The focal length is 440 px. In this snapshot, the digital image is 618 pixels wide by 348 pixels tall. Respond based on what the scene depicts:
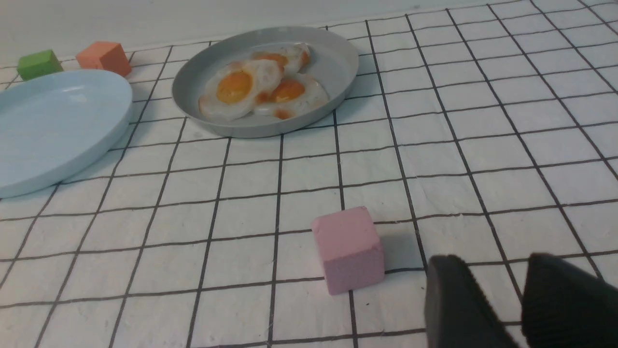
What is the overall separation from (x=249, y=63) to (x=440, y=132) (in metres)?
0.20

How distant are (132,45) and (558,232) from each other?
1.737ft

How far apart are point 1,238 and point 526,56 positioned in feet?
1.59

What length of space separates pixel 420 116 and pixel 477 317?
311 millimetres

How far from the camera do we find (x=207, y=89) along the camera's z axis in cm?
44.4

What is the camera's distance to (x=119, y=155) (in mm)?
400

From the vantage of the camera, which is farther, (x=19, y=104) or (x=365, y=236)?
(x=19, y=104)

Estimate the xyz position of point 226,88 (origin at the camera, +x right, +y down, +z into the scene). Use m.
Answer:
(-0.090, -0.092, 0.432)

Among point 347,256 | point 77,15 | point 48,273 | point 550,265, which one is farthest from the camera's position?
point 77,15

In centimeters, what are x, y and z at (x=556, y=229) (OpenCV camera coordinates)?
(15.0, 3.0, 27.8)

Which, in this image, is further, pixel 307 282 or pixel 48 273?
pixel 48 273

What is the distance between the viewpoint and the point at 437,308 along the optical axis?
0.299 ft

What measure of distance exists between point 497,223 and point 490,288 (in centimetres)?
5.1

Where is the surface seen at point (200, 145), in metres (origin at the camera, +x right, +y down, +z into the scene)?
(-0.107, -0.033, 0.396)

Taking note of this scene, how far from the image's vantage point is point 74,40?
56.1cm

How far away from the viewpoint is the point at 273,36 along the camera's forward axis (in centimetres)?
50.8

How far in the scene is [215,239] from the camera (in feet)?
1.02

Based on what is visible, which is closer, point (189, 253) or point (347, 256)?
point (347, 256)

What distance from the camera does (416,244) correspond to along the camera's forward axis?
28.4cm

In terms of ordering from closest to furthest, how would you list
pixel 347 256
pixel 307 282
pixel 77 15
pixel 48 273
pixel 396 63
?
pixel 347 256 → pixel 307 282 → pixel 48 273 → pixel 396 63 → pixel 77 15

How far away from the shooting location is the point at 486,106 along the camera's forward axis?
37.9 cm

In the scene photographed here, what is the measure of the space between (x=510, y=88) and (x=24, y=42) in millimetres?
580

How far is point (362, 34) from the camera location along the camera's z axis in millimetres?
510
